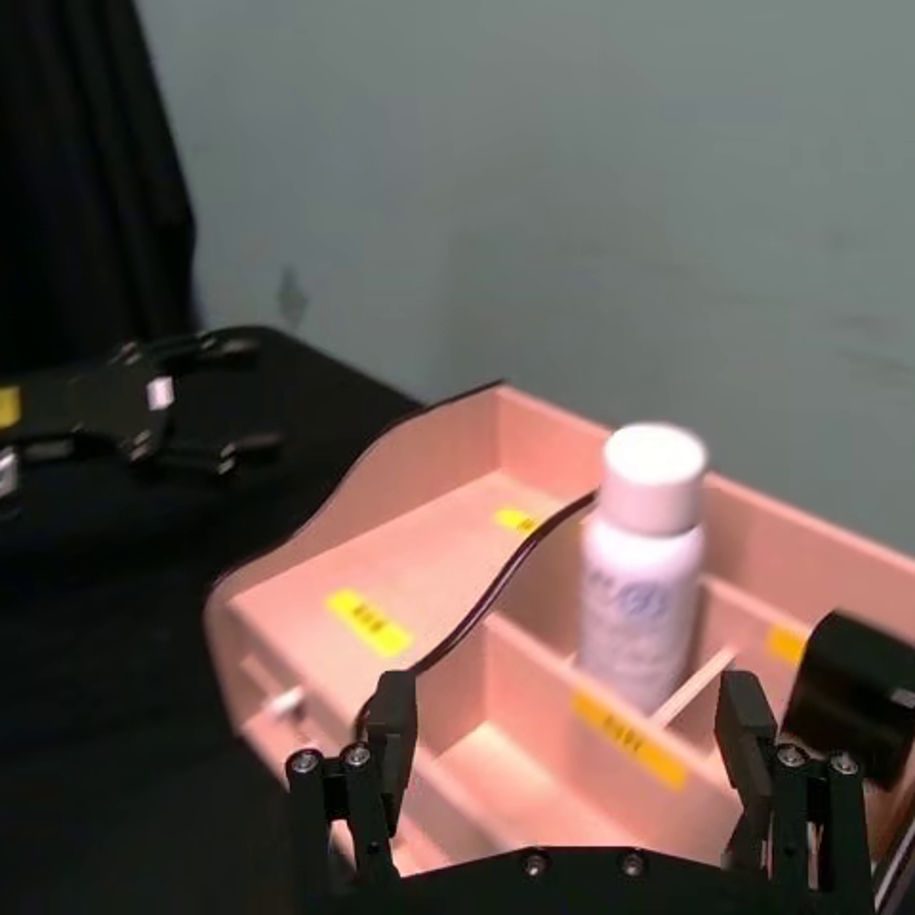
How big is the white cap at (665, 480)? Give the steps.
Real size ≈ 3.2 cm
Edge pixels: (605, 472), (702, 485)
Apparent size = sqrt((702 - 605)^2 + (485 - 472)^2) = 98 px
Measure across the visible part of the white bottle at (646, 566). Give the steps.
Real size ≈ 4.0 cm
Edge pixels: (584, 559), (698, 573)
Apparent size = sqrt((698 - 584)^2 + (573 - 559)^2) = 115 px
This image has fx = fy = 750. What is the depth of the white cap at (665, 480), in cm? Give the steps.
Depth = focal length * real size / apparent size = 750 * 3.2 / 98 = 24.5 cm
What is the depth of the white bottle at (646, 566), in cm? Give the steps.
Depth = focal length * real size / apparent size = 750 * 4.0 / 115 = 26.1 cm
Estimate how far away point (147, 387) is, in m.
0.401
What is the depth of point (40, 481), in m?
0.580
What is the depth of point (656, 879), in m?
0.101
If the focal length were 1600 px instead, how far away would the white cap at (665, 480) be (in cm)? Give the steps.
Depth = focal length * real size / apparent size = 1600 * 3.2 / 98 = 52.2 cm
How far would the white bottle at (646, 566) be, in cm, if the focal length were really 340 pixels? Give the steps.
Depth = focal length * real size / apparent size = 340 * 4.0 / 115 = 11.8 cm
